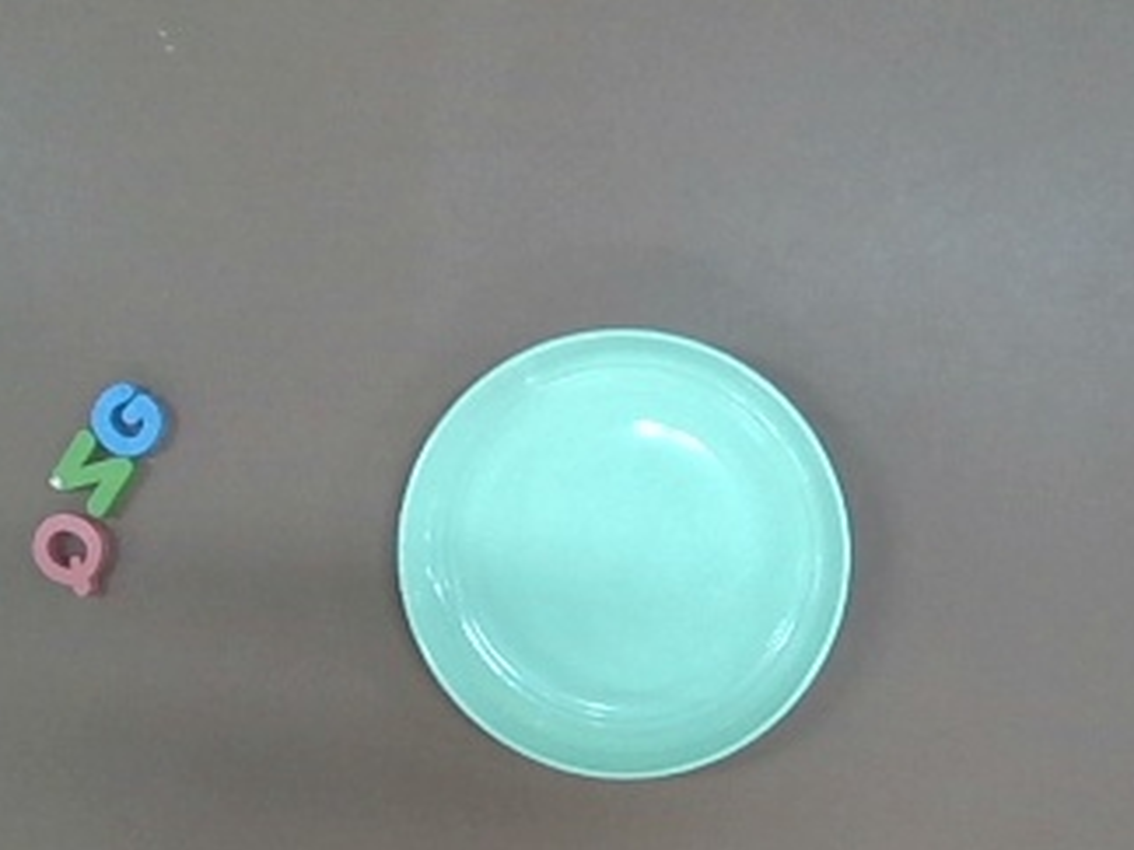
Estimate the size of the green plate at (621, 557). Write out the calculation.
Actual span ≈ 20.0 cm
Edges: (397, 554), (852, 554)
Apparent span = 852 - 397 = 455 px
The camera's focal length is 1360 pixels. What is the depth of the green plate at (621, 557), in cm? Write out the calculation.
Distance = focal length · actual span / apparent span = 1360 · 20.0 / 455 = 59.8 cm
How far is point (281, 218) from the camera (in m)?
0.600
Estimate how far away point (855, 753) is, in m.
0.630
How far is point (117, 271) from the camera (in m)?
0.607
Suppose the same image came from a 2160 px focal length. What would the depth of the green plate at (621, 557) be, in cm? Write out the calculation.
Distance = focal length · actual span / apparent span = 2160 · 20.0 / 455 = 94.9 cm
